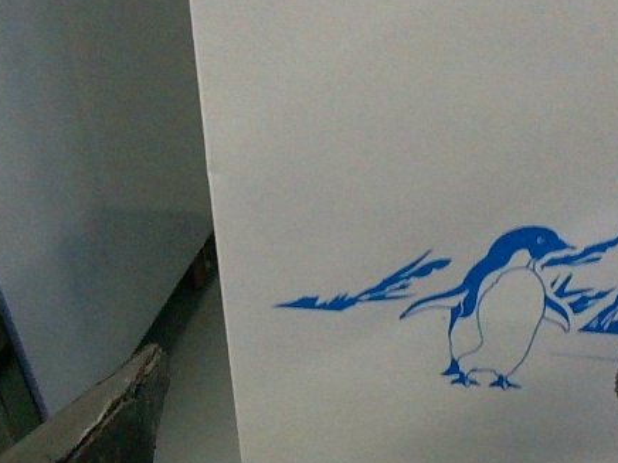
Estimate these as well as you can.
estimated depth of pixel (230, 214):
32.1 cm
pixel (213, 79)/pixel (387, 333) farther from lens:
pixel (387, 333)
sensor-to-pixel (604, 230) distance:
28.4 cm
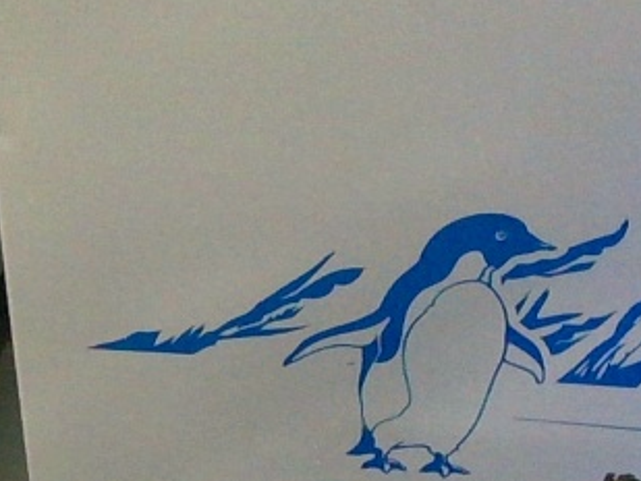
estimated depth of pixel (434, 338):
33.7 cm
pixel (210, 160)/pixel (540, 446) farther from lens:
pixel (540, 446)
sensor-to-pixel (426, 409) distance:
35.2 cm
